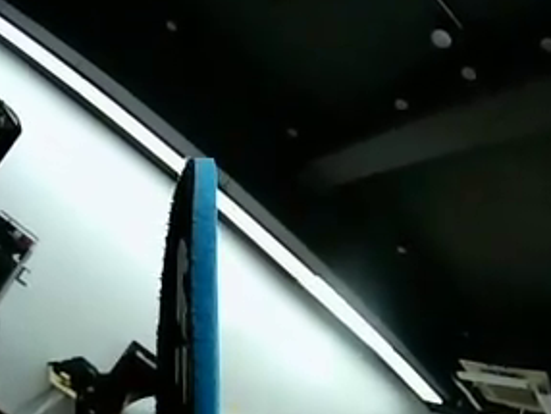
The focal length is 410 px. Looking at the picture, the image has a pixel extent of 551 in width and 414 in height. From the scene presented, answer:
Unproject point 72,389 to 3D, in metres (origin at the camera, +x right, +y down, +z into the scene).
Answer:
(-1.225, 1.097, 2.071)

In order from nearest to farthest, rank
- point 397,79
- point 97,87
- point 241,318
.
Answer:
point 397,79, point 97,87, point 241,318

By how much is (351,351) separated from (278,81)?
2708mm

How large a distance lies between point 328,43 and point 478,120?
3.501 ft

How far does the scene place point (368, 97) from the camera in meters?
2.60

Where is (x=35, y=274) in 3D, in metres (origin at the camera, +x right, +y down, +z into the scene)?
(-1.737, 0.450, 2.567)

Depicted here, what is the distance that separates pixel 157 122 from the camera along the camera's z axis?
2.89 m

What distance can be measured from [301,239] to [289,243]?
0.12m

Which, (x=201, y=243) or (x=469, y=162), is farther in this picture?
(x=469, y=162)

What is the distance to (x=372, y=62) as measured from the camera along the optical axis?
2366 millimetres

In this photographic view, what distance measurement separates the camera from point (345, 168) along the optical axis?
9.397 ft

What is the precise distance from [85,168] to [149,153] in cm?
53.7

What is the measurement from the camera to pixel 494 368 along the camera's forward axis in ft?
9.42

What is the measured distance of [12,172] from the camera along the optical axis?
2620 millimetres

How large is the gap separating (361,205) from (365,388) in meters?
1.99

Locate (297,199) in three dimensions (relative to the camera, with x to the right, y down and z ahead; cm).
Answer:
(18.7, -6.7, 342.5)

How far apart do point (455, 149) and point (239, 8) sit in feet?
5.40

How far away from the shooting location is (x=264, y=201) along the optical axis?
10.705ft

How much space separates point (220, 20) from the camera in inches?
107.83

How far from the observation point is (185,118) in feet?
9.92

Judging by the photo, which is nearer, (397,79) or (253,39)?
(397,79)

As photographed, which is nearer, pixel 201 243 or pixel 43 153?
pixel 201 243

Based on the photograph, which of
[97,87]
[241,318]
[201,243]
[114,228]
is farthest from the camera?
[241,318]
